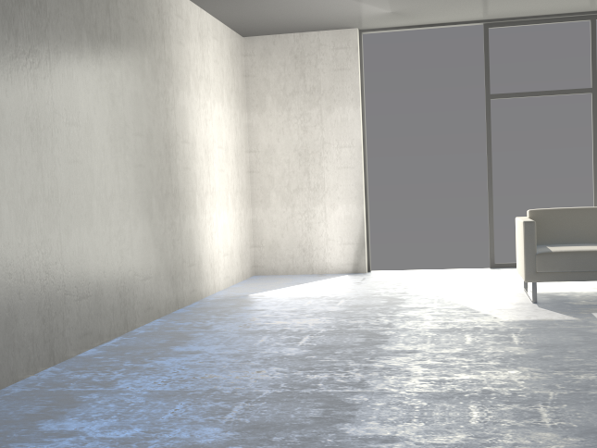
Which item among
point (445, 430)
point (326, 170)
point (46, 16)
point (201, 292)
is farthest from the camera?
point (326, 170)

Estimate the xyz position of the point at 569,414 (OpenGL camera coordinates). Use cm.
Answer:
(101, -71, -305)

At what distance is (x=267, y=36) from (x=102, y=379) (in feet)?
17.6

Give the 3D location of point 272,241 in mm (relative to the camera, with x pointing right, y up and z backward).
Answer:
(-274, -182, -8658)

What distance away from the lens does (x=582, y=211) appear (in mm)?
6350

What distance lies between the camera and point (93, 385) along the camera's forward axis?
385 cm

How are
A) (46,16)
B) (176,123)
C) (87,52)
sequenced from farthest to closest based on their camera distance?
(176,123), (87,52), (46,16)

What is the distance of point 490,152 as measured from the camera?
8355mm

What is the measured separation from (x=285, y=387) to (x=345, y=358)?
25.4 inches

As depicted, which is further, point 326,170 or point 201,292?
point 326,170

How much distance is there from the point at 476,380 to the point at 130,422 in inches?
59.6

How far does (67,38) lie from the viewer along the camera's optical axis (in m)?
4.67

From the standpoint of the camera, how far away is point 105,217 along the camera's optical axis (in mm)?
5072

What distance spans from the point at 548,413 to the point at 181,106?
170 inches

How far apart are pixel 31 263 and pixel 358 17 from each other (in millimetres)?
4690

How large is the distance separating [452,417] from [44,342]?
2257 mm

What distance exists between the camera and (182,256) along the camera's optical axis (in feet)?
21.2

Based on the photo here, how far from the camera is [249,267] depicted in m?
8.53

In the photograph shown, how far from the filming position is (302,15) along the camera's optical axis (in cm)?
767

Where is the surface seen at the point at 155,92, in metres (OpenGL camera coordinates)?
(-1.04, 0.96, -6.03)

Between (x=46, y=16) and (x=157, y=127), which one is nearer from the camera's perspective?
(x=46, y=16)

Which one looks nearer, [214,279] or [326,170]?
[214,279]

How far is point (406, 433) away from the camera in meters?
2.89
